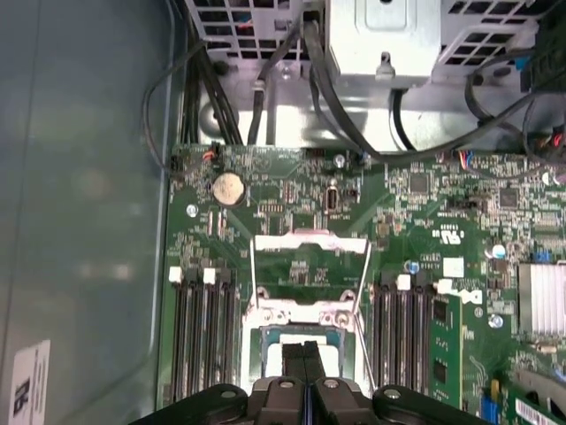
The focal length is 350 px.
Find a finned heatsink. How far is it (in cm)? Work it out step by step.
Pixel: (541, 281)
Edges: (542, 264), (542, 335)
Span in pixels = 335 - 264 = 71 px
Actual span ~ 4.2 cm
Distance from the camera = focal length * actual span / span in pixels = 350 * 4.2 / 71 = 20.7 cm
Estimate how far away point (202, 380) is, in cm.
21.7
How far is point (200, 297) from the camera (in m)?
0.22
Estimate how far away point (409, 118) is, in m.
0.24
